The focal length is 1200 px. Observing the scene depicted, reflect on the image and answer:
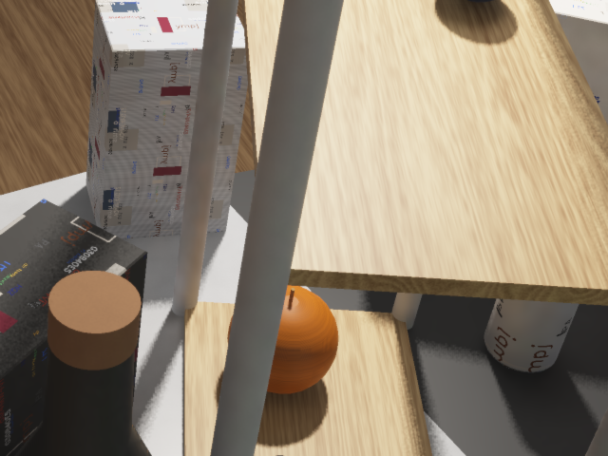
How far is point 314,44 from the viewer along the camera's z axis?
34.7cm

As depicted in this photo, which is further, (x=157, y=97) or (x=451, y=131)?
(x=157, y=97)

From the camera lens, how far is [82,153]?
248.5 cm

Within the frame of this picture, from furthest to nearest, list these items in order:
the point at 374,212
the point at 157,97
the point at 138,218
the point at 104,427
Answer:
the point at 138,218
the point at 157,97
the point at 374,212
the point at 104,427

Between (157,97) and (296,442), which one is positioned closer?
(296,442)

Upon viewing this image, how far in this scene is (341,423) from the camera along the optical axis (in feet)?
2.498

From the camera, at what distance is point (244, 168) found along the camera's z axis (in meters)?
2.531

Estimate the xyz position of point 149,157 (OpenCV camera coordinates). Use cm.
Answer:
(-10.7, -4.9, 83.4)

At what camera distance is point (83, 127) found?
2554mm

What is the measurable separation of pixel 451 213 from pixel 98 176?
0.455 m

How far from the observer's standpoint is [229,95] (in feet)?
2.689

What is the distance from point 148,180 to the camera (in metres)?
0.848

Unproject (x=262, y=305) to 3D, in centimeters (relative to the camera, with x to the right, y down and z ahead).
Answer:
(-1.4, 2.7, 41.2)

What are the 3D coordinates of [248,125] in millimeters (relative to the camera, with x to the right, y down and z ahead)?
(-123, -226, 2655)

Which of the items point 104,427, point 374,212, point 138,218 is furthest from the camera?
point 138,218

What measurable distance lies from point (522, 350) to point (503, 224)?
15.12 inches

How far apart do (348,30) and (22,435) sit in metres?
0.228

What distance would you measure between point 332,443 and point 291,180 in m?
0.398

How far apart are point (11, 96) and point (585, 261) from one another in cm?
230.1

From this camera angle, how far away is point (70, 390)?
402 mm

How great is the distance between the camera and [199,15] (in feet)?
2.693

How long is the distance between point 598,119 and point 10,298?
26.2 centimetres

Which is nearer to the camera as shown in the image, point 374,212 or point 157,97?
point 374,212
